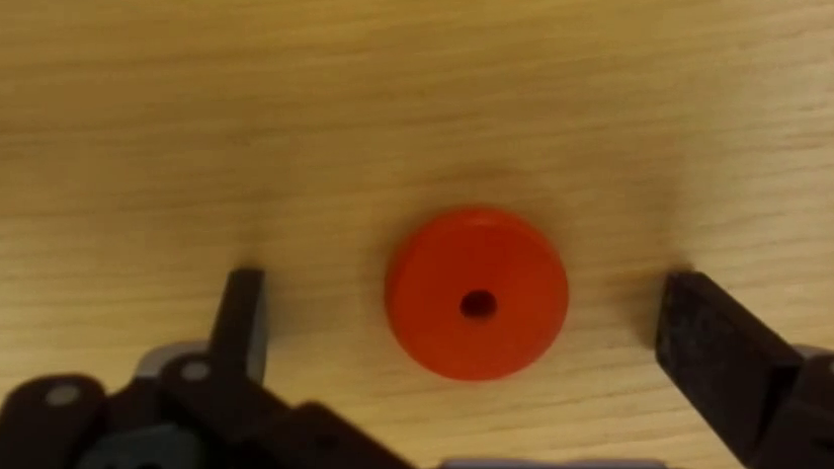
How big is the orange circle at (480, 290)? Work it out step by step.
True span: about 3.6 cm
Endpoints: (413, 358), (539, 232)
Span in the image = sqrt((539 - 413)^2 + (358 - 232)^2) = 178 px
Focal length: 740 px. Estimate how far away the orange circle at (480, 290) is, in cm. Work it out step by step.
Distance = focal length * true span / span in the image = 740 * 3.6 / 178 = 15.0 cm
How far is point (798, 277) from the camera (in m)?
0.158
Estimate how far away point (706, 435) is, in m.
0.171
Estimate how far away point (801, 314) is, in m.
0.161
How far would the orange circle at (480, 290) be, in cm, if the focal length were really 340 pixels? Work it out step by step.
Distance = focal length * true span / span in the image = 340 * 3.6 / 178 = 6.9 cm
